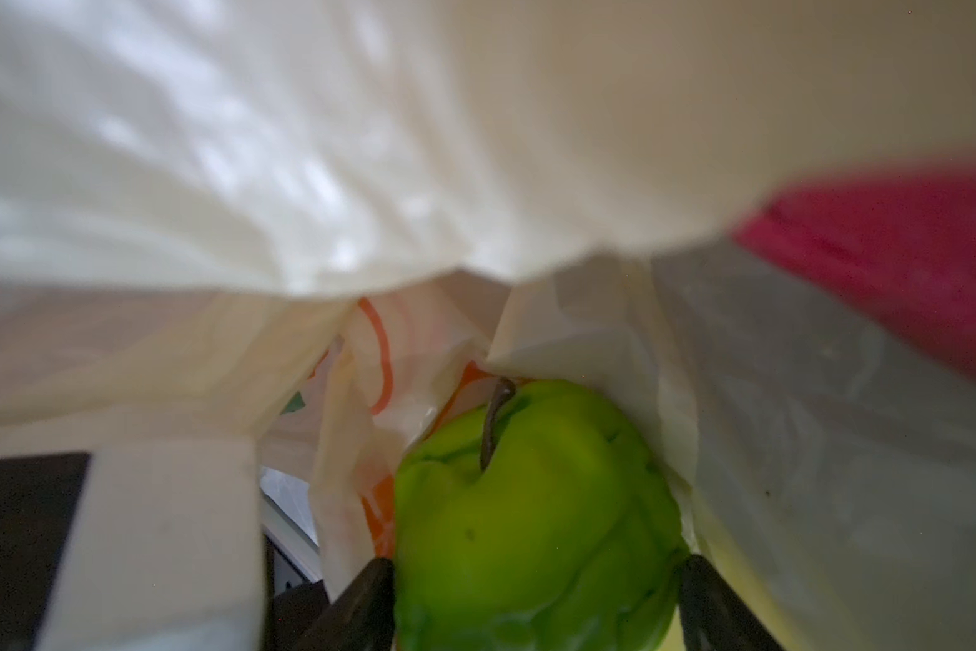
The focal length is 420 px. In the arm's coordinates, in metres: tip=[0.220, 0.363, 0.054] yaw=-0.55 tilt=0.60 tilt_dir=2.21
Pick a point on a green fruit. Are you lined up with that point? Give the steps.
Green fruit: pixel (541, 553)
Going straight down, the gripper lands at: (541, 580)
Error right in the image ≈ 0.004 m
Error up in the image ≈ 0.014 m
Image right, in the arm's axes = (cos(yaw), sin(yaw)) = (cos(-0.55), sin(-0.55)) = (0.853, -0.523)
Image up, in the arm's axes = (-sin(yaw), cos(yaw)) = (0.523, 0.853)
Move = error right × image right + error up × image up = 0.004 × (0.853, -0.523) + 0.014 × (0.523, 0.853) = (0.011, 0.010) m
Target = tip + move = (0.220, 0.363) + (0.011, 0.010) = (0.231, 0.373) m
Length of the move = √(0.011² + 0.010²) = 0.015 m
Lined up (within 0.02 m)? 0.015 < 0.02, so yes
